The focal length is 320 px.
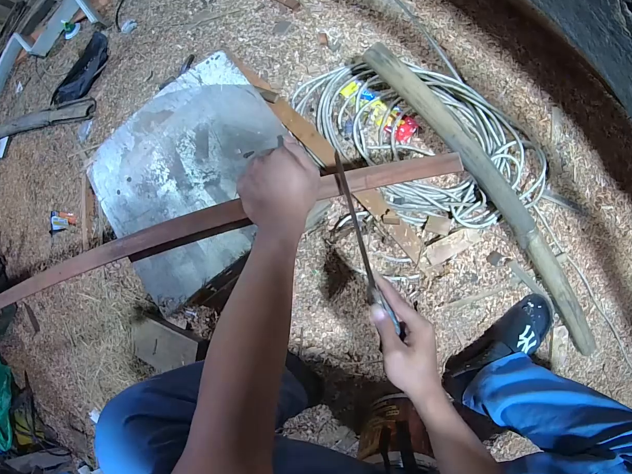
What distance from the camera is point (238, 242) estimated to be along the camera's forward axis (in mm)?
441

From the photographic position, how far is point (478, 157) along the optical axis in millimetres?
484

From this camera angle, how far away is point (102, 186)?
17.65 inches

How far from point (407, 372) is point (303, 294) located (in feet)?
1.101

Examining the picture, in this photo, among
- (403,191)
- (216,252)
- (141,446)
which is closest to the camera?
(141,446)

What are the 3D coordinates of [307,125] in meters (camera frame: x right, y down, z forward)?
(-0.019, -0.224, 0.620)

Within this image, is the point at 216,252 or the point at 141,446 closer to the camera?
the point at 141,446

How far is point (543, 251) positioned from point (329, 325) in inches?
17.81

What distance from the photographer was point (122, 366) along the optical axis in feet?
2.284

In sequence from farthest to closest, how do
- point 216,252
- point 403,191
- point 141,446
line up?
point 403,191
point 216,252
point 141,446

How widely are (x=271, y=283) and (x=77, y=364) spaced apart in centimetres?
86.5

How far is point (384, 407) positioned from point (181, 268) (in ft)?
1.580

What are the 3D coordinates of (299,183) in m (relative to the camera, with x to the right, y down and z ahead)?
(-0.020, -0.064, 0.381)

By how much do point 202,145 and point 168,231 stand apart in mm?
138

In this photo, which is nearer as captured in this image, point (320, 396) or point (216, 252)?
point (216, 252)

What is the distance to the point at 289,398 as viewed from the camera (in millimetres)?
477

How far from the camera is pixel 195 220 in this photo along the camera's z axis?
426 millimetres

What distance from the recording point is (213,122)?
0.449 m

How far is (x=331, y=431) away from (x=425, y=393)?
1.370ft

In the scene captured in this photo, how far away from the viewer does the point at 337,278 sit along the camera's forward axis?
0.628m

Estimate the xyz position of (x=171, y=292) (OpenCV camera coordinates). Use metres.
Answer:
(-0.217, 0.079, 0.442)

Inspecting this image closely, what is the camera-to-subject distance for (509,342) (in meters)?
0.518
